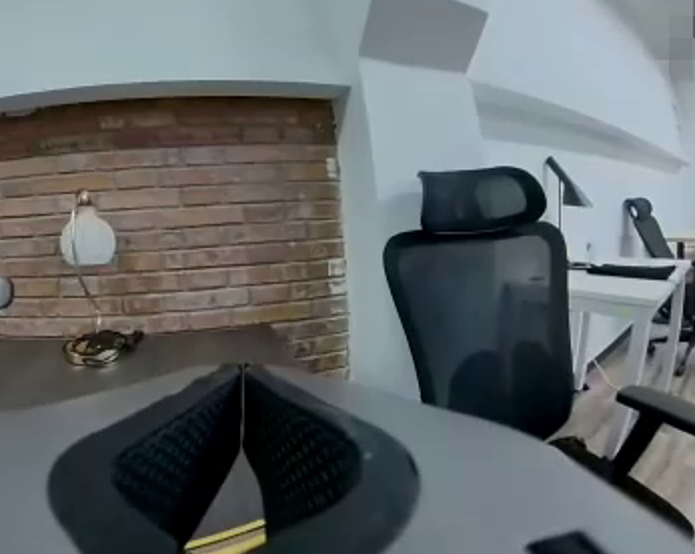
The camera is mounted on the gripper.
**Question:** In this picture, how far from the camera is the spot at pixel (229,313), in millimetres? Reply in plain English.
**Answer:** Measured from the camera, the spot at pixel (229,313) is 808 millimetres away.

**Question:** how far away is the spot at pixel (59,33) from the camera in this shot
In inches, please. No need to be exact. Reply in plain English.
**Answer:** Looking through the camera, the spot at pixel (59,33) is about 14 inches away.

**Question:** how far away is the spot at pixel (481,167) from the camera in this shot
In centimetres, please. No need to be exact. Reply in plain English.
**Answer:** The depth of the spot at pixel (481,167) is 90 centimetres.

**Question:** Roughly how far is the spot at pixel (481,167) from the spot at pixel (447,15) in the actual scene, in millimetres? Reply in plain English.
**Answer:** As the crow flies, the spot at pixel (481,167) to the spot at pixel (447,15) is 448 millimetres.

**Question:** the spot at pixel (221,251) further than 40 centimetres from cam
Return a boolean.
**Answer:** true

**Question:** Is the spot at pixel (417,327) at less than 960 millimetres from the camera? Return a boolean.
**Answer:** true

